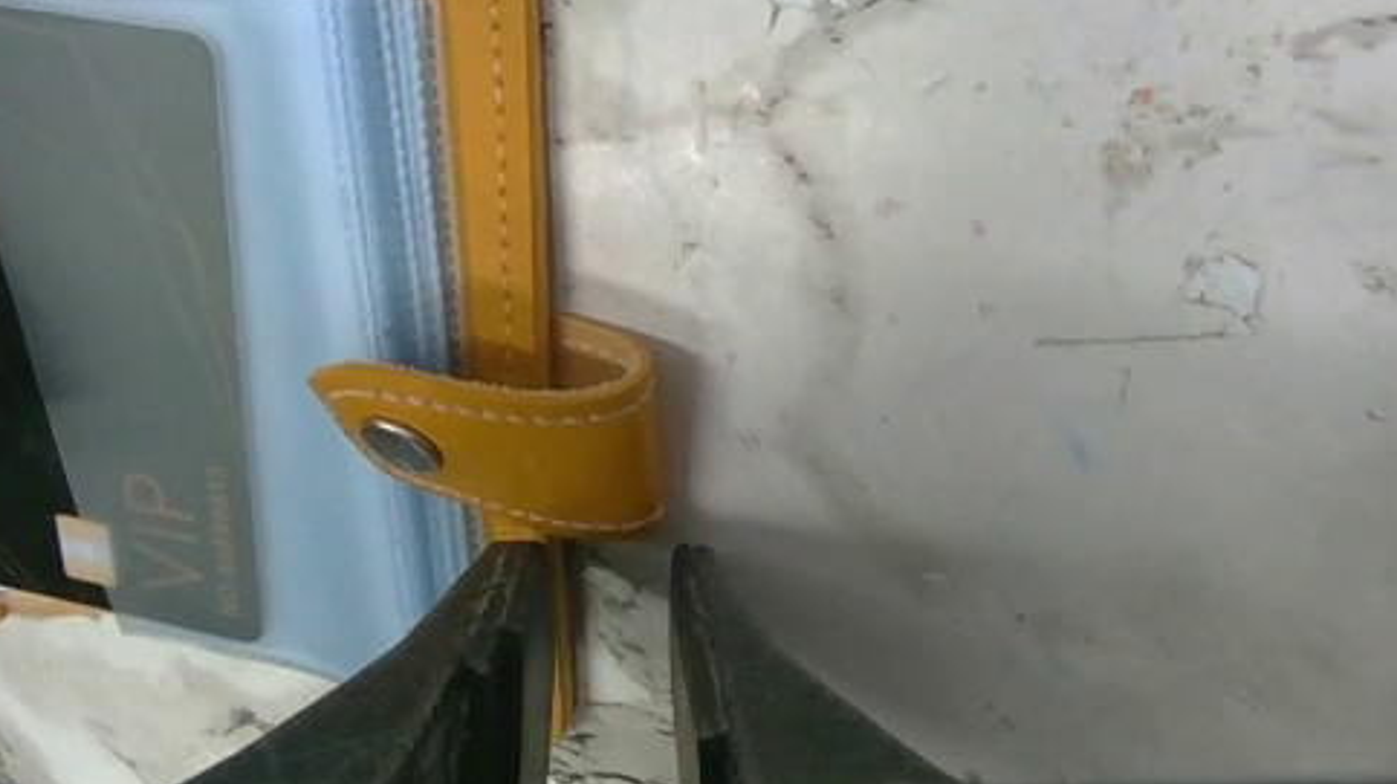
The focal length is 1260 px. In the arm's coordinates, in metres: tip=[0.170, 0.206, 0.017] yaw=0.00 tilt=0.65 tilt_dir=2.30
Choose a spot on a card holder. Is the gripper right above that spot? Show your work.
Card holder: at (522, 403)
Going straight down, the gripper lands at: (632, 549)
Gap right in the picture: about -0.003 m
Gap up in the picture: about 0.026 m
Picture right, in the arm's axes = (cos(yaw), sin(yaw)) = (cos(0.00), sin(0.00)) = (1.000, 0.000)
Picture up, in the arm's axes = (-sin(yaw), cos(yaw)) = (0.000, 1.000)
Move = gap right * picture right + gap up * picture up = -0.003 * (1.000, 0.000) + 0.026 * (0.000, 1.000) = (-0.003, 0.026) m
Target = tip + move = (0.170, 0.206) + (-0.003, 0.026) = (0.167, 0.232) m
Length of the move = sqrt((-0.003)^2 + 0.026^2) = 0.026 m
Lined up (within 0.02 m)? 0.026 >= 0.02, so no
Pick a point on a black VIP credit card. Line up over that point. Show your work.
Black VIP credit card: at (27, 143)
Going straight down, the gripper lands at: (632, 549)
Gap right in the picture: about -0.069 m
Gap up in the picture: about 0.048 m
Picture right, in the arm's axes = (cos(yaw), sin(yaw)) = (cos(0.00), sin(0.00)) = (1.000, 0.000)
Picture up, in the arm's axes = (-sin(yaw), cos(yaw)) = (0.000, 1.000)
Move = gap right * picture right + gap up * picture up = -0.069 * (1.000, 0.000) + 0.048 * (0.000, 1.000) = (-0.069, 0.048) m
Target = tip + move = (0.170, 0.206) + (-0.069, 0.048) = (0.101, 0.254) m
Length of the move = sqrt((-0.069)^2 + 0.048^2) = 0.084 m
Lined up before the move (within 0.02 m)? 0.084 >= 0.02, so no
